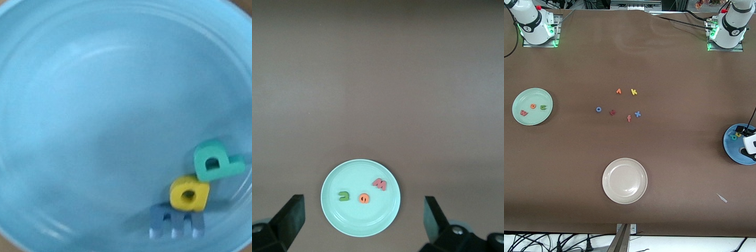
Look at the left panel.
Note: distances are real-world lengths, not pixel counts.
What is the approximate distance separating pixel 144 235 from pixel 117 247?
0.79 inches

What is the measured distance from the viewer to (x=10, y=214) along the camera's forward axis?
228 mm

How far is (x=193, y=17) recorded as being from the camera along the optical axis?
172 millimetres

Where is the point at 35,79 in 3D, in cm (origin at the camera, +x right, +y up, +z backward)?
(-4.9, 2.6, -20.4)

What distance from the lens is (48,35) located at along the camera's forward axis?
0.625 feet

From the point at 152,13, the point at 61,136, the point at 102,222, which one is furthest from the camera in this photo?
the point at 102,222

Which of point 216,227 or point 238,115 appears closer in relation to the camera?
point 238,115

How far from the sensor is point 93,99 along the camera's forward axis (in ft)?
0.672

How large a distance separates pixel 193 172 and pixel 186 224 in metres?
0.040

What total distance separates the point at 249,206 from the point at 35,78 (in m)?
0.151

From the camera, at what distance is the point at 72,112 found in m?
0.209

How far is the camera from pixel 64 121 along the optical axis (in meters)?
0.212

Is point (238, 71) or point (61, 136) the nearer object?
point (238, 71)

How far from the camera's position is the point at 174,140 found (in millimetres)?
209

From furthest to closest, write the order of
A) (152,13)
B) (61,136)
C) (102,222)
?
(102,222)
(61,136)
(152,13)

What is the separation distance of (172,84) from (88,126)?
2.21 inches

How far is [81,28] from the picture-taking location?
18.7 cm

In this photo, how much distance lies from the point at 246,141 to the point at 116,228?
10.7cm

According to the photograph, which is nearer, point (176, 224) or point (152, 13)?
point (152, 13)

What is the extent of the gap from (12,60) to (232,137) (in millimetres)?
131

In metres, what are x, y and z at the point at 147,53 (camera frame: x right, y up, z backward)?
(0.012, 0.039, -0.190)

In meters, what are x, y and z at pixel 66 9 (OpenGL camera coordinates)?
(-0.029, 0.058, -0.181)

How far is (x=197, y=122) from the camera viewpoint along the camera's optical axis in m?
0.203
